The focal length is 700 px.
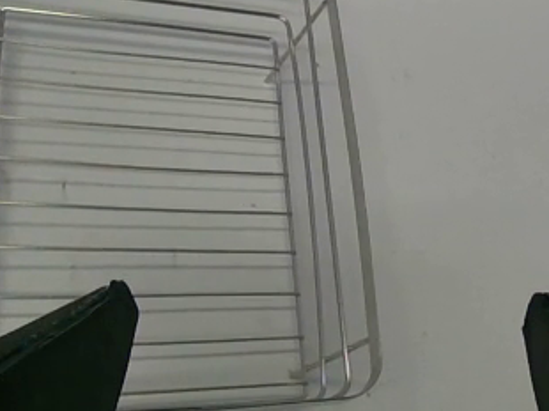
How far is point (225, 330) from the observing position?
468 millimetres

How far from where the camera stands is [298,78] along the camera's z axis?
56.3 cm

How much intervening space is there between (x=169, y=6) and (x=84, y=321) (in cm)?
47.2

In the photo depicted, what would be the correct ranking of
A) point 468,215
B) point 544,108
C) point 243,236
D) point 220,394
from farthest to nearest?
point 544,108
point 468,215
point 243,236
point 220,394

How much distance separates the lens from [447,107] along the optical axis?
59.5cm

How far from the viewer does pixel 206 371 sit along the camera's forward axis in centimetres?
45.4

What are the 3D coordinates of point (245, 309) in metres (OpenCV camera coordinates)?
(-0.019, 0.071, 0.477)

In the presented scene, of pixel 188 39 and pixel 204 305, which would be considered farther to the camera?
pixel 188 39

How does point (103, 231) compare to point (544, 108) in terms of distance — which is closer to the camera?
point (103, 231)

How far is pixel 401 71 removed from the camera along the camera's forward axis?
598 mm

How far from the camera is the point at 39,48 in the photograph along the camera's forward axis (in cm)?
52.2

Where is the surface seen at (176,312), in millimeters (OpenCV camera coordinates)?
(-63, 71, 465)

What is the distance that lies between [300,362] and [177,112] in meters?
0.204

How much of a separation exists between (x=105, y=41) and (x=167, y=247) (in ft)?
0.554

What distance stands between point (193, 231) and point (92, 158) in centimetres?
8.6

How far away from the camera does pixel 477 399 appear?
0.489 meters

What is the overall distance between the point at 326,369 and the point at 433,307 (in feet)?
0.322

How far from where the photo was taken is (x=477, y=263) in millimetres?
538

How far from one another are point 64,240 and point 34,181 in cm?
4.6

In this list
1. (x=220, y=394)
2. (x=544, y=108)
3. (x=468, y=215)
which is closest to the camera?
(x=220, y=394)

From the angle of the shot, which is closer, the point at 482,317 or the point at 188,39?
the point at 482,317

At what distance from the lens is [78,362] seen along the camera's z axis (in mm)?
126

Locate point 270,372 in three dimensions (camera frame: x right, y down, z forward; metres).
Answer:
(-0.002, 0.112, 0.463)
